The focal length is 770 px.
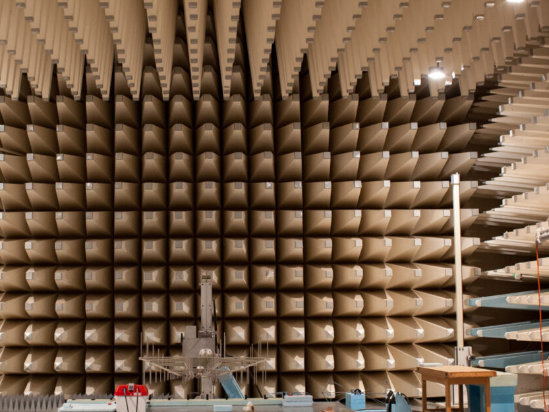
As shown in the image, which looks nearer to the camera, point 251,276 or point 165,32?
point 165,32

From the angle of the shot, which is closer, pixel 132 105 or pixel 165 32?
pixel 165 32

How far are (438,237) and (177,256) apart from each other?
12.3 ft

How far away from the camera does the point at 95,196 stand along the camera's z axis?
10.3 m

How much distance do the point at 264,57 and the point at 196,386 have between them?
181 inches

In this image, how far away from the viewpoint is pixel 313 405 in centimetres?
689

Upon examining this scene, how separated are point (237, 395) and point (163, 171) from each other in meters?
4.41

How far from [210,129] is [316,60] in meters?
1.79

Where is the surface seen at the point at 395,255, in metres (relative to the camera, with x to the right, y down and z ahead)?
(1.69, 0.69, 10.87)

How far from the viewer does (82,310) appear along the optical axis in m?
10.3

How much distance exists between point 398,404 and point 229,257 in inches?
122

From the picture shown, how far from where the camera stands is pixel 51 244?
409 inches

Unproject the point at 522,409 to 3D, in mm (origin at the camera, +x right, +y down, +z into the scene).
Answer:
(3255, 2685, 10317)

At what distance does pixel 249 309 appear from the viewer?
10546mm

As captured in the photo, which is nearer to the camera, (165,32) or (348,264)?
(165,32)

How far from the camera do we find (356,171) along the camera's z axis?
10817 mm

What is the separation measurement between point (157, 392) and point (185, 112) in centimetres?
393

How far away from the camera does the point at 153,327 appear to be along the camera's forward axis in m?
10.4

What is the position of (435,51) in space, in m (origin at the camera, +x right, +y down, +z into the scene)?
(1.86, -1.79, 9.03)

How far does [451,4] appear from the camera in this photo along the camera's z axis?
7725 mm

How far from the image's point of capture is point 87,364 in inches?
398
